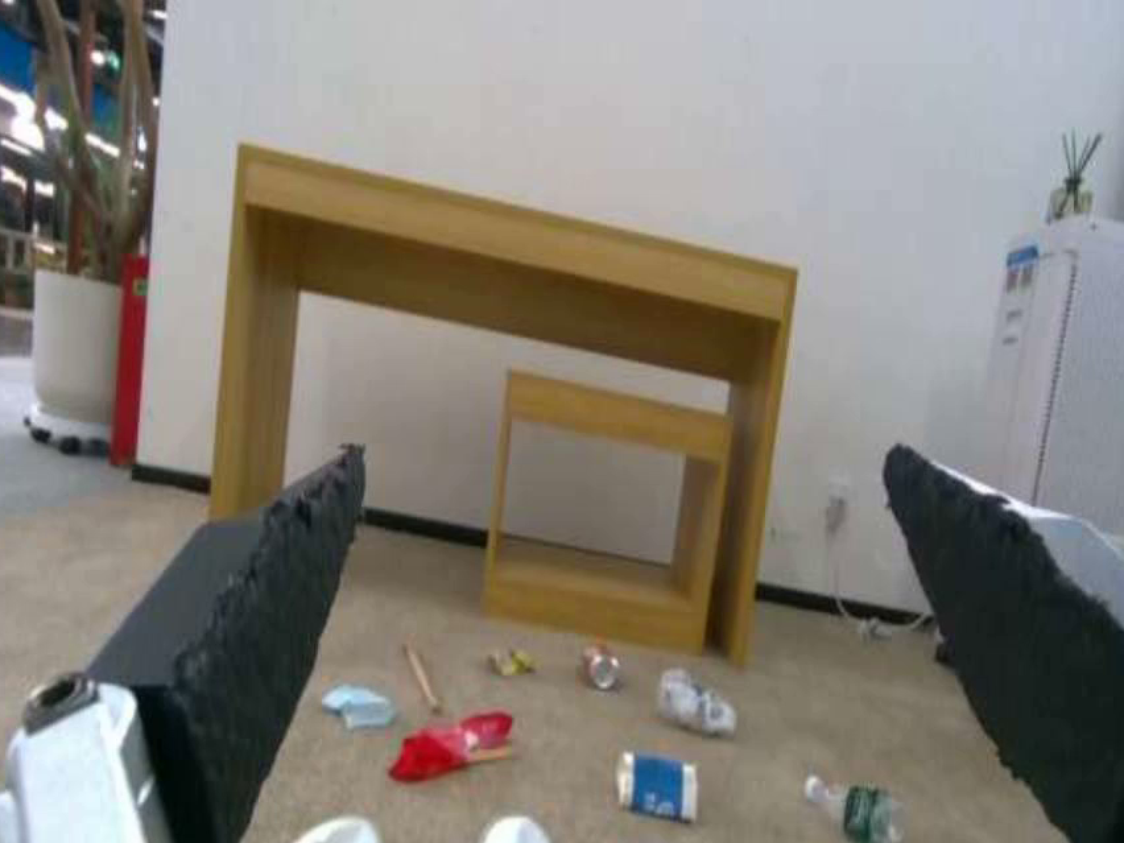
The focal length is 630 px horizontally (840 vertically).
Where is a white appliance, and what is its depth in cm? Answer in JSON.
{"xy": [1096, 387], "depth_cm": 163.0}
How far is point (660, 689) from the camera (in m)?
1.26
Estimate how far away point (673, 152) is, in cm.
206.7
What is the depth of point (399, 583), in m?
1.68
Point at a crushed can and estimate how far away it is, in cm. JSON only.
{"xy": [656, 786], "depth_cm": 96.8}
